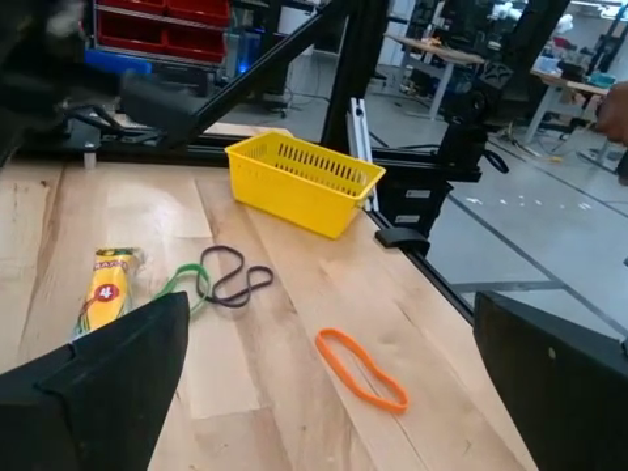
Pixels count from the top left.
Which one's nearer, the spot at pixel [153, 189] or the spot at pixel [200, 80]? Answer in a sentence.
Answer:
For the spot at pixel [153, 189] versus the spot at pixel [200, 80], closer to the camera is the spot at pixel [153, 189].
Does the camera see the spot at pixel [471, 369] from a shorter distance than the spot at pixel [496, 186]? Return a boolean.
Answer:
True
I'm trying to figure out if the spot at pixel [230, 45] or the spot at pixel [46, 293] is closer to the camera. Which? Answer in a sentence.
Answer:
When the spot at pixel [230, 45] and the spot at pixel [46, 293] are compared by distance to the camera, the closer is the spot at pixel [46, 293].
What's the distance from my viewpoint to the spot at pixel [347, 209]? No need to be exact. Answer in a sentence.
Answer:
Relative to the camera, the spot at pixel [347, 209] sits at a depth of 414mm.
Please estimate how far the spot at pixel [496, 186] lies from the spot at pixel [230, 45]. No need to be exact. Answer in a sentence.
Answer:
The spot at pixel [496, 186] and the spot at pixel [230, 45] are 2455mm apart.
